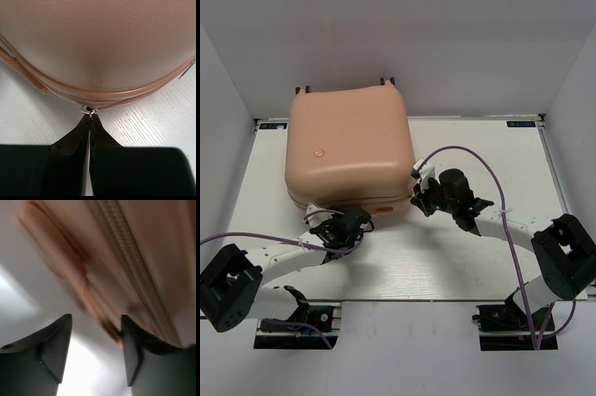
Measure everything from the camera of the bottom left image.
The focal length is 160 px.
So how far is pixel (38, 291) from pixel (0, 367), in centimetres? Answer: 12.0 centimetres.
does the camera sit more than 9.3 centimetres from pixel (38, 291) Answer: Yes.
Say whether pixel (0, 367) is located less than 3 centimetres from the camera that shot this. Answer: No.
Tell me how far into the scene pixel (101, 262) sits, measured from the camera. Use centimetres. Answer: 14.9 centimetres.
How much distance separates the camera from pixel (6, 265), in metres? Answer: 0.139 metres.
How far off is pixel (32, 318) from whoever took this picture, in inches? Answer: 6.5 inches.
